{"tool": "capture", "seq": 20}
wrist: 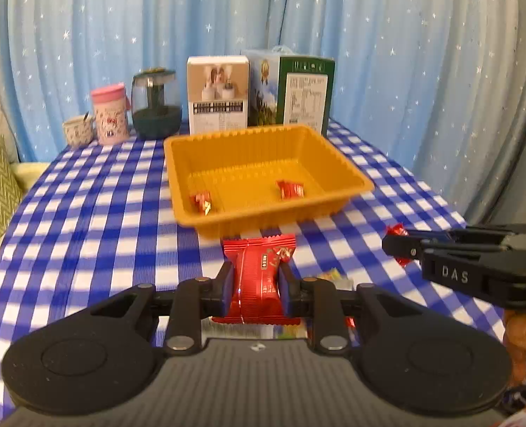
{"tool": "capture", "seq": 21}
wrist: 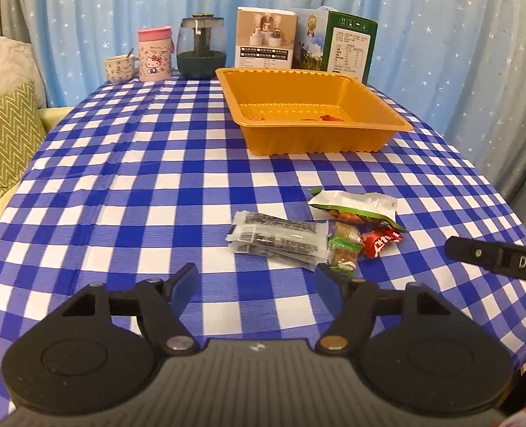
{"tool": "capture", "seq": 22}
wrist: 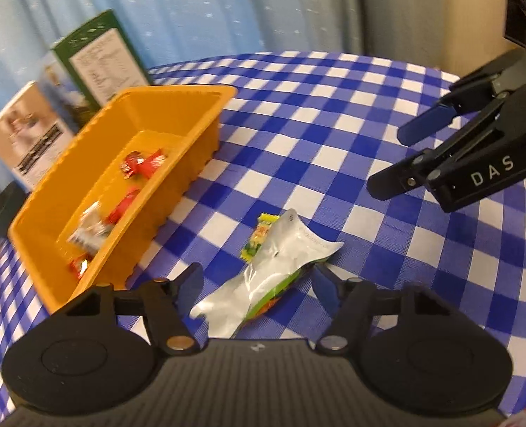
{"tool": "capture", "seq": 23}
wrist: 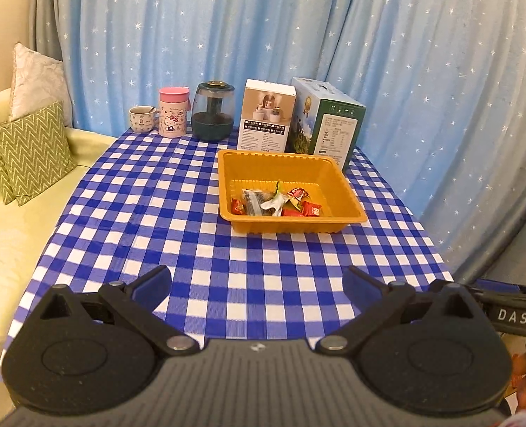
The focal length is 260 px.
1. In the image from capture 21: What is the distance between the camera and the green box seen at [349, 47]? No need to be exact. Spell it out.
Forty-five centimetres.
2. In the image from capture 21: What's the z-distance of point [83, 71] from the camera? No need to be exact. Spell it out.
Eighty-three centimetres.
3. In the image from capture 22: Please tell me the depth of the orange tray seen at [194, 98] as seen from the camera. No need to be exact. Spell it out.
Twenty-seven centimetres.
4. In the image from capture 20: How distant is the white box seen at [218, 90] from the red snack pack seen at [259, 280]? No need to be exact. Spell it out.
Forty-nine centimetres.
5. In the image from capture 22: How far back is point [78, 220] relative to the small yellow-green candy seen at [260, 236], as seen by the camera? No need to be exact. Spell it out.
Nine centimetres.
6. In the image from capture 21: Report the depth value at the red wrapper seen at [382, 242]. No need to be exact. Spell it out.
Twenty-three centimetres.
